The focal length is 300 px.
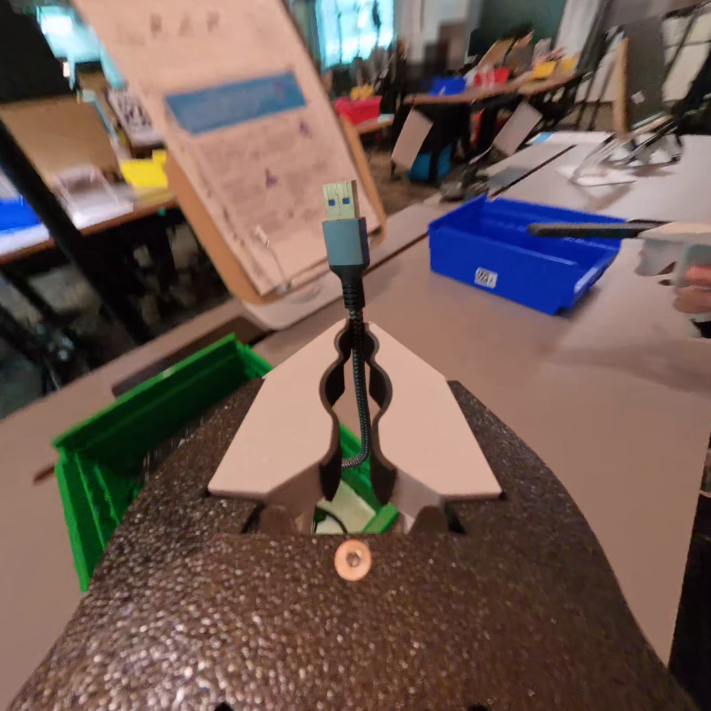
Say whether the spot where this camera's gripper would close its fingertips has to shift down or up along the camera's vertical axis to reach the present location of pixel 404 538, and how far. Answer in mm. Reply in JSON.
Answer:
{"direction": "down", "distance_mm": 47}

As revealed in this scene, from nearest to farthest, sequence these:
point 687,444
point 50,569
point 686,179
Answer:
point 50,569 → point 687,444 → point 686,179

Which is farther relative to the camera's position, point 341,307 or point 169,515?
point 341,307

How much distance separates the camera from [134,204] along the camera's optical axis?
4.400 ft

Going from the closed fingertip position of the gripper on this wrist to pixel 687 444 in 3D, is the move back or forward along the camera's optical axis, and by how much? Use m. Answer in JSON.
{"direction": "forward", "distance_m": 0.186}

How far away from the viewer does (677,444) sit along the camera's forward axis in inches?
13.35

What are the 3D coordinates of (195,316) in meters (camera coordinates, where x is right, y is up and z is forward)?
(-1.023, 0.252, 1.906)

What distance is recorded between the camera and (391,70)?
3.31 meters

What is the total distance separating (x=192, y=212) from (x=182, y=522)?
45.8cm

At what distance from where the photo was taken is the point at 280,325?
1.878ft

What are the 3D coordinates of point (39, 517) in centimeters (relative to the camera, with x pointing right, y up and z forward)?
(-37.6, -19.3, 35.5)

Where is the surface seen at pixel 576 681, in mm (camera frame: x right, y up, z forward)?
(28, -42, 38)

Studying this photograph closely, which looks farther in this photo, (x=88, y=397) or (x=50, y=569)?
(x=88, y=397)

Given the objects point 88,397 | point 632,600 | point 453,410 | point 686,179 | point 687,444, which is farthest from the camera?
point 686,179

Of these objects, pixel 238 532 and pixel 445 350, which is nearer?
pixel 238 532

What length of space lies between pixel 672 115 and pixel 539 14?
6.47m

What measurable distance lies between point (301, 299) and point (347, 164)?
263mm

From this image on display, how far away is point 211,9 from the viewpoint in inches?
16.30

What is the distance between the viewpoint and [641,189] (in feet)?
2.98

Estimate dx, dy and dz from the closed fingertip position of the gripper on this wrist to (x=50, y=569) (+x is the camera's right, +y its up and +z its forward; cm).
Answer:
(-32.1, -24.0, 16.1)

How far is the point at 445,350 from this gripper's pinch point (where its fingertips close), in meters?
0.37

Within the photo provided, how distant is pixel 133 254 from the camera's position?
1.62 m

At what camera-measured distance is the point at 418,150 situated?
3.23m

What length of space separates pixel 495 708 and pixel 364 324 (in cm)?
11.5

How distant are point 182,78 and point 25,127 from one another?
1.21m

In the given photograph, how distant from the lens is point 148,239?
1.47 m

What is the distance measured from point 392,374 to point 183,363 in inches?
14.00
